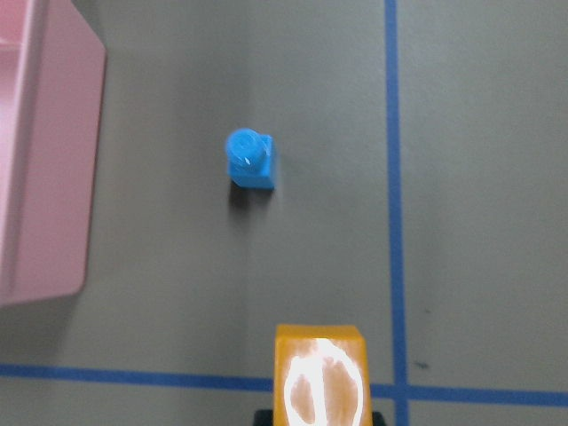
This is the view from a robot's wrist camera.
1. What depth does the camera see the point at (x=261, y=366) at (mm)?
318 millimeters
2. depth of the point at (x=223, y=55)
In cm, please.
36.9 centimeters
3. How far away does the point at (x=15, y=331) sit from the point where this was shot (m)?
0.345 meters
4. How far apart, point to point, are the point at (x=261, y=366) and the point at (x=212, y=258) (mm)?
93 millimeters
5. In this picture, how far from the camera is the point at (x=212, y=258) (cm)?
33.7 centimeters
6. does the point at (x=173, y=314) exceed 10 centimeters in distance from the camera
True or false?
true
